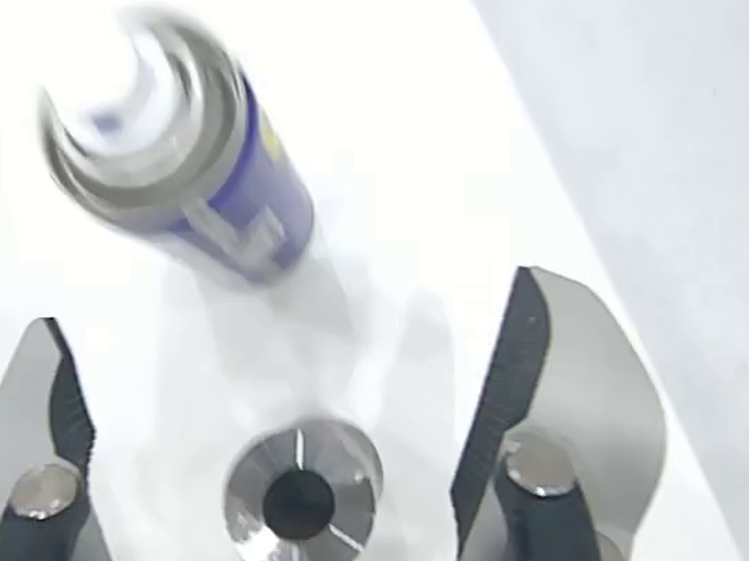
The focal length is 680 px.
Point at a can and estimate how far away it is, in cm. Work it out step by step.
Pixel: (198, 166)
Endpoints: (146, 237), (221, 43)
Span in the image = sqrt((221 - 146)^2 + (237 - 43)^2) = 208 px
Actual span: about 4.3 cm
Depth = focal length * actual span / span in the image = 680 * 4.3 / 208 = 14.1 cm
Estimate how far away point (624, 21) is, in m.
0.792
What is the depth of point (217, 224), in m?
0.155
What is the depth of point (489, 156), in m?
0.215
